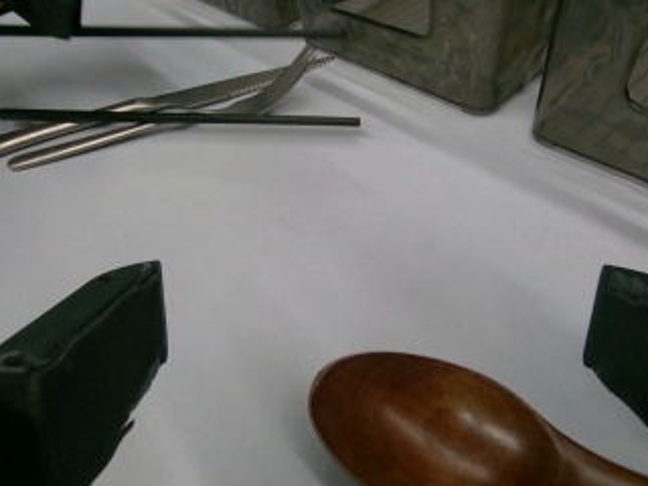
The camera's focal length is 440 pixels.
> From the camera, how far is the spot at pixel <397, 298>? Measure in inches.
6.2 inches
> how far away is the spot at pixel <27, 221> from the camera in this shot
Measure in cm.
22.5 centimetres
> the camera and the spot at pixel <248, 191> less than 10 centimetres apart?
nope
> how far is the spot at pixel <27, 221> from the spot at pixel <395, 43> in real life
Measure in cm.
21.2 centimetres
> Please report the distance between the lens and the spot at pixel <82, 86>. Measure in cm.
31.7 centimetres
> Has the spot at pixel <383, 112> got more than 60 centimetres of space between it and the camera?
nope
